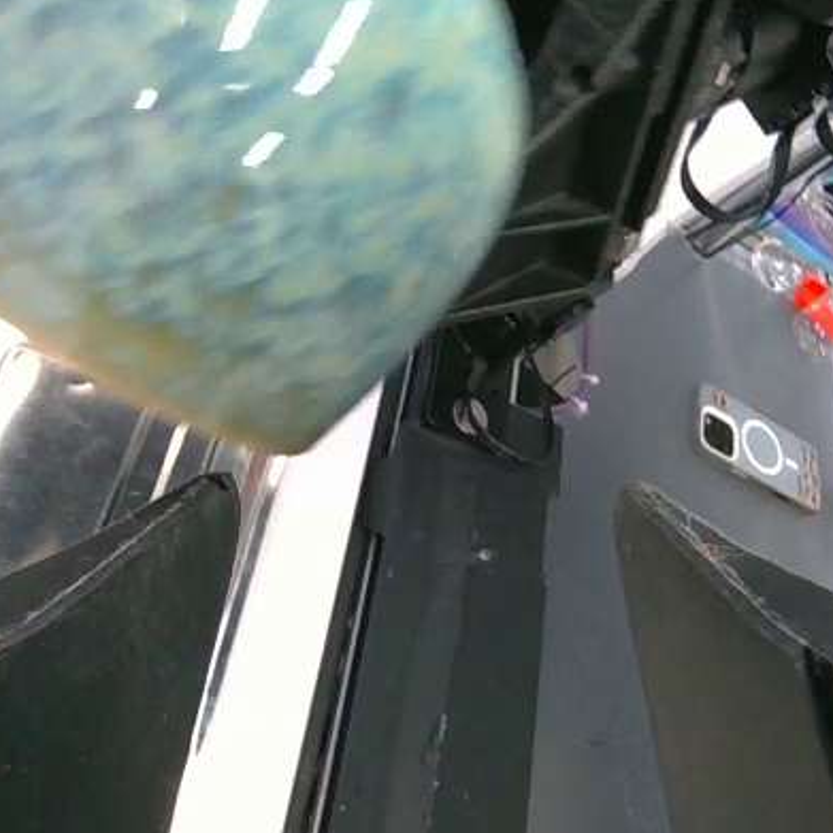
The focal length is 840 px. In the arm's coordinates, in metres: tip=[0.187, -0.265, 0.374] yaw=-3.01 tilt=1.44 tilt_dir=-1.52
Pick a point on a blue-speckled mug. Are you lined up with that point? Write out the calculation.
Blue-speckled mug: at (194, 124)
Where the gripper would land, going straight down: (79, 740)
Error right in the image: about -0.056 m, after correcting for the viewing angle (in raw pixels, the point is right of the landing spot)
Error up in the image: about 0.022 m
Image right, in the arm's axes = (cos(yaw), sin(yaw)) = (cos(-3.01), sin(-3.01)) = (-0.991, -0.131)
Image up, in the arm's axes = (-sin(yaw), cos(yaw)) = (0.131, -0.991)
Move = error right * image right + error up * image up = -0.056 * (-0.991, -0.131) + 0.022 * (0.131, -0.991) = (0.058, -0.014) m
Target = tip + move = (0.187, -0.265) + (0.058, -0.014) = (0.245, -0.279) m
Distance to move = sqrt(0.058^2 + (-0.014)^2) = 0.060 m
Lined up (within 0.02 m)? 0.060 >= 0.02, so no
